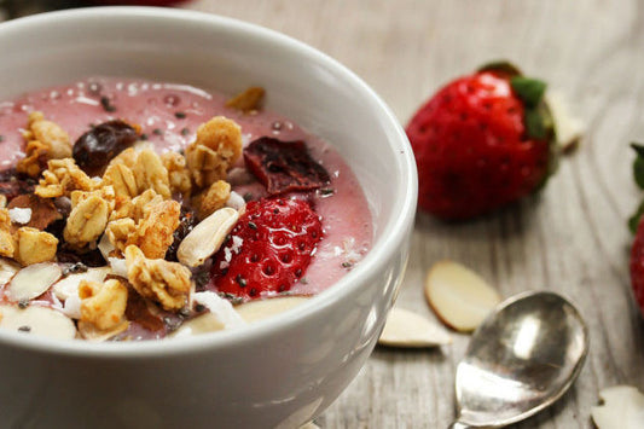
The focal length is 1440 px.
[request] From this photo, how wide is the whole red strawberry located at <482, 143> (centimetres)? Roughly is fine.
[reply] 3 centimetres
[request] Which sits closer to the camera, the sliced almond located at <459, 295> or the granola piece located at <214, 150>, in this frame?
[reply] the granola piece
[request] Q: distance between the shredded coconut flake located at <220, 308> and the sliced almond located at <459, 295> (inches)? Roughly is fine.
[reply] 4 inches
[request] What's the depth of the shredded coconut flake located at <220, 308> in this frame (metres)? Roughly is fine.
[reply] 0.26 metres
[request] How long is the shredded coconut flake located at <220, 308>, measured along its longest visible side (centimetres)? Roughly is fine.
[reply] 1 centimetre
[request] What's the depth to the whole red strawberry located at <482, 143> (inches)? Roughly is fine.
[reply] 14 inches
